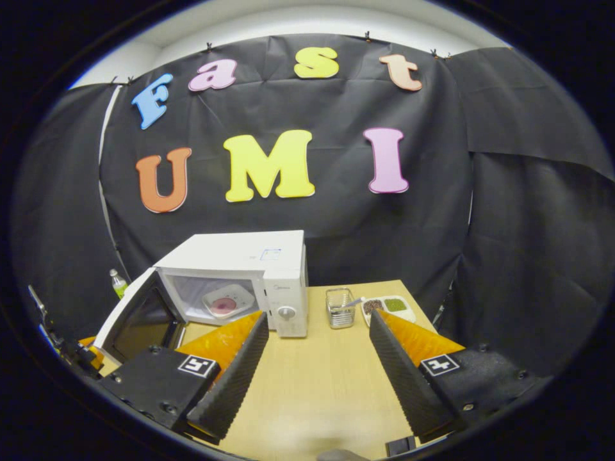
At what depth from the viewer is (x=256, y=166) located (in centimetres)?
75.4

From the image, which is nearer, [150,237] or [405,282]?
[150,237]

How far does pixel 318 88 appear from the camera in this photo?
0.645 metres

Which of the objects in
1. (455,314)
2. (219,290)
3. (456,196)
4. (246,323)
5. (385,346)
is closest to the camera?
(385,346)

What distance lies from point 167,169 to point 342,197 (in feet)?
2.434

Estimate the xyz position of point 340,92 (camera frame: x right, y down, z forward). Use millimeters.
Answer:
(132, -648, 650)

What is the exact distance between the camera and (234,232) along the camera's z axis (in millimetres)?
818

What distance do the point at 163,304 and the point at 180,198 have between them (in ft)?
1.579

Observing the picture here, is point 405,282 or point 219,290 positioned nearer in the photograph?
point 219,290

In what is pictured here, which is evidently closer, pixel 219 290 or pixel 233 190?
pixel 219 290

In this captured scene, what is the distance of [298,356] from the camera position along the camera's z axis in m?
0.435

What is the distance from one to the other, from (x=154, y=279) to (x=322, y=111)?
2.885ft

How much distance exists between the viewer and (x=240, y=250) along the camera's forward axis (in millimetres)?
571

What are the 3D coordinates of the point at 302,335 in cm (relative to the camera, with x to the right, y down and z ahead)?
(-1.5, 33.0, 49.5)

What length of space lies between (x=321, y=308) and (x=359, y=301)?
201 mm

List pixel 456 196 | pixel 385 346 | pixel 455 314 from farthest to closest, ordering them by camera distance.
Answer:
pixel 455 314 → pixel 456 196 → pixel 385 346

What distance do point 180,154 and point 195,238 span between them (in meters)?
0.398

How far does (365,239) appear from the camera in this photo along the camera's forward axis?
0.837 metres

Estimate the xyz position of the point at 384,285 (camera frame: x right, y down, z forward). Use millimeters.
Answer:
(303, 248, 739)

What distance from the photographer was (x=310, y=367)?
39.7 centimetres

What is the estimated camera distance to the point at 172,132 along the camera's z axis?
61.3 cm

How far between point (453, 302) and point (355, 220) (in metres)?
0.814

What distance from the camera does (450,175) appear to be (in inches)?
28.29
